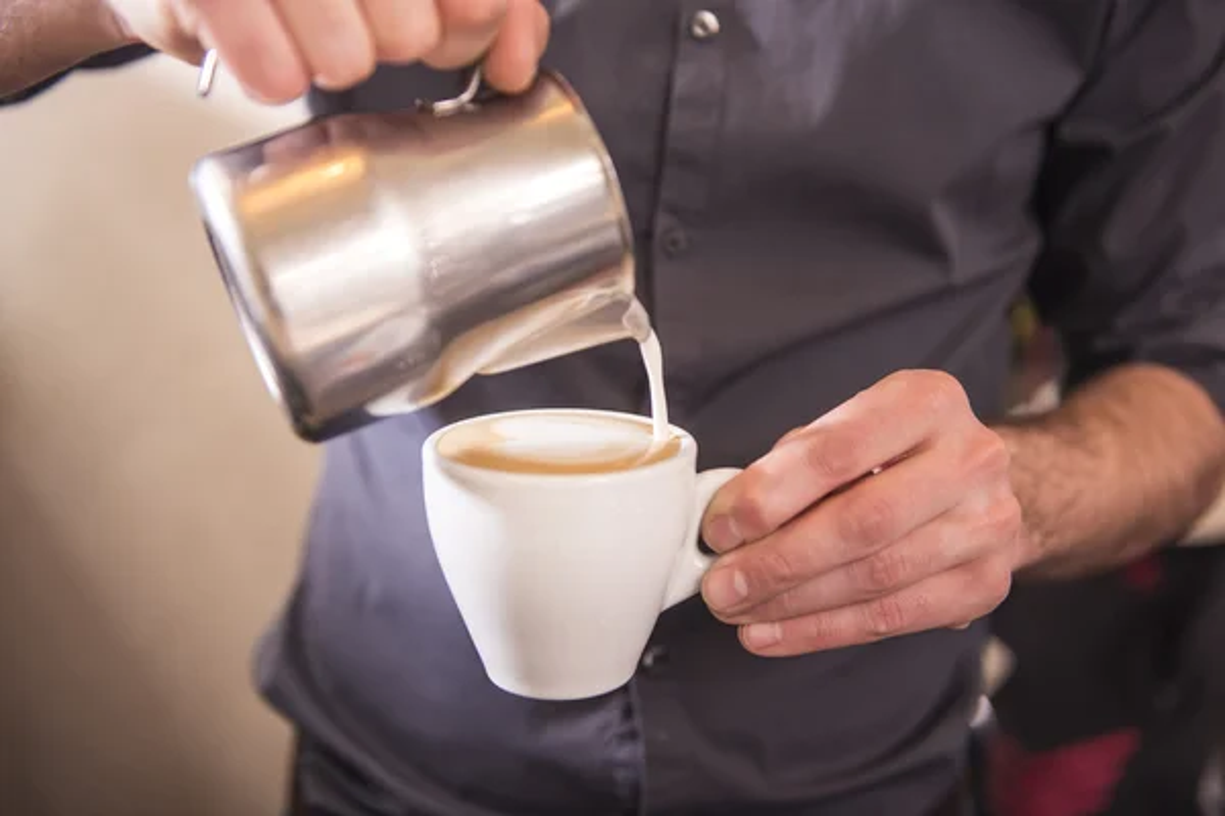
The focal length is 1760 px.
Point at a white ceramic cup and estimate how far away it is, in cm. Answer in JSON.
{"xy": [566, 562], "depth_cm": 50.3}
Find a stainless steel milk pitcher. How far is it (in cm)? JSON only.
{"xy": [421, 251], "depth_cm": 46.7}
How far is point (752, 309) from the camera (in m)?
0.660
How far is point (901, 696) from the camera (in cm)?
71.1
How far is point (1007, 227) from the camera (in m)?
0.713
